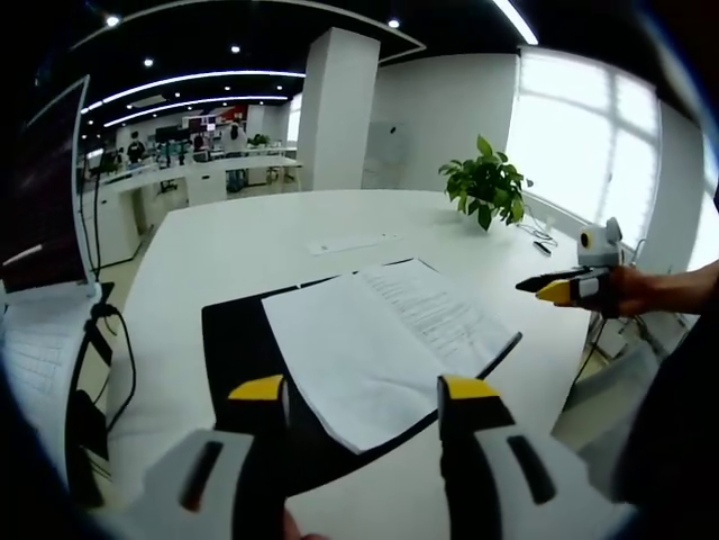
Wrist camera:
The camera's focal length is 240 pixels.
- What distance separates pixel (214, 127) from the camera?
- 134.6 inches.
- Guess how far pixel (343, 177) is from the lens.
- 114.6 inches.
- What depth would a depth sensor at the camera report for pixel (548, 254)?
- 31.8 inches.
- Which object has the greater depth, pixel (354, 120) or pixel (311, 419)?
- Pixel (354, 120).
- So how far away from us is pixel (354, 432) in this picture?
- 8.3 inches.
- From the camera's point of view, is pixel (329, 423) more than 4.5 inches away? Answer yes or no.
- Yes.
